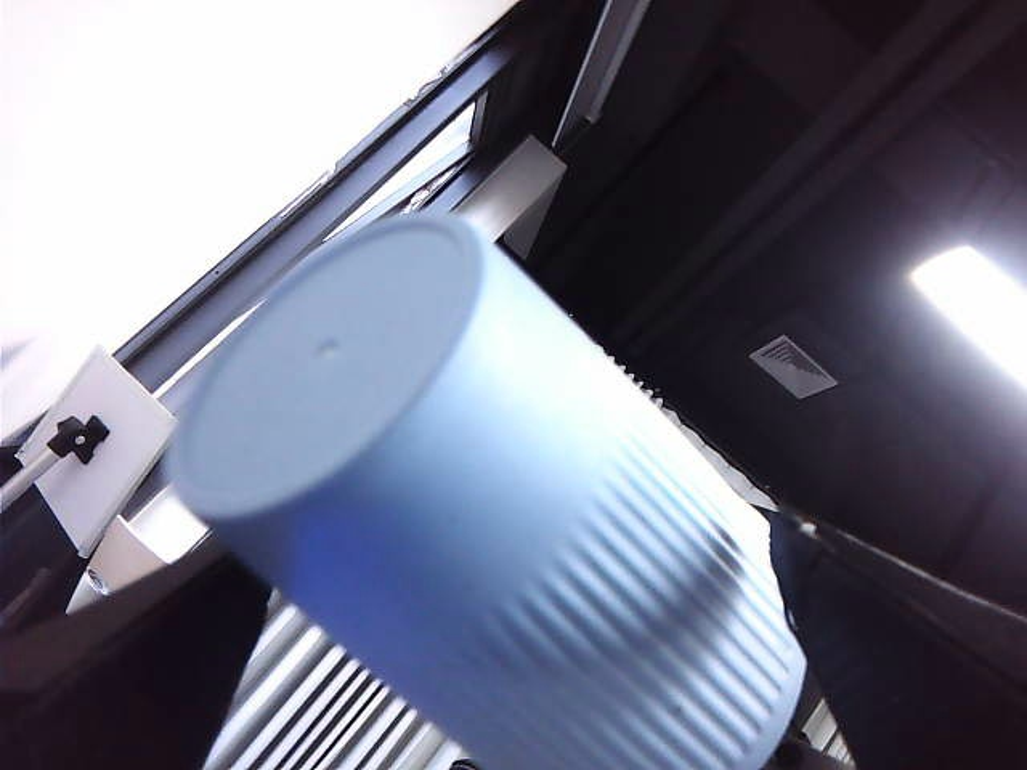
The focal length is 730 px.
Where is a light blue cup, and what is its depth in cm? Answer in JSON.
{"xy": [411, 445], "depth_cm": 9.4}
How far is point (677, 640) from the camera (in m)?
0.114
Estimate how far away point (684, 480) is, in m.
0.123
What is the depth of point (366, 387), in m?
0.098
